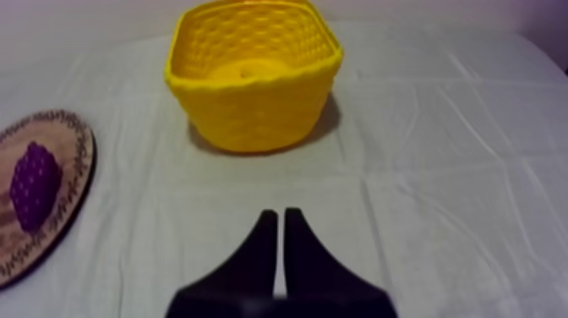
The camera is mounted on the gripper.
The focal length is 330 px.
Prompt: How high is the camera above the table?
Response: 27.0cm

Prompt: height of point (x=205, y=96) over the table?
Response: 9.5cm

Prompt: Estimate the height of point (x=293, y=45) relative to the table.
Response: 3.8cm

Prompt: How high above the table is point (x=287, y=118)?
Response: 5.0cm

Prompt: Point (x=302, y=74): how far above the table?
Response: 10.4cm

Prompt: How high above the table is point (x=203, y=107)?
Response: 7.8cm

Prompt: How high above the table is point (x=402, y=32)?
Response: 0.0cm

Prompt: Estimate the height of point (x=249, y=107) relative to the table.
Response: 7.5cm

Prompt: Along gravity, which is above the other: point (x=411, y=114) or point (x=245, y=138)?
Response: point (x=245, y=138)

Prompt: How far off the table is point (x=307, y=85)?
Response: 9.0cm

